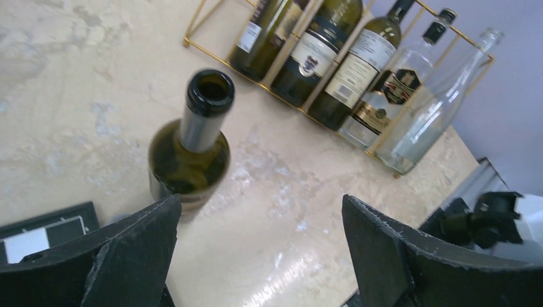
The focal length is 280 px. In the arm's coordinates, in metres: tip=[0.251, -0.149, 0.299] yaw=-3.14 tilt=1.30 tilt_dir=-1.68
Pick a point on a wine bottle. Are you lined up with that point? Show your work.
Wine bottle: at (192, 144)
Spot straight below the gripper: (194, 252)
Error right in the image: about -0.037 m
Error up in the image: about 0.052 m
Image right, in the arm's axes = (cos(yaw), sin(yaw)) = (cos(-3.14), sin(-3.14)) = (-1.000, -0.002)
Image up, in the arm's axes = (-sin(yaw), cos(yaw)) = (0.002, -1.000)
Move = error right * image right + error up * image up = -0.037 * (-1.000, -0.002) + 0.052 * (0.002, -1.000) = (0.037, -0.052) m
Goal = tip + move = (0.251, -0.149) + (0.037, -0.052) = (0.288, -0.201) m
Distance to move = sqrt(0.037^2 + (-0.052)^2) = 0.064 m
Lined up (within 0.02 m)? 0.064 >= 0.02, so no
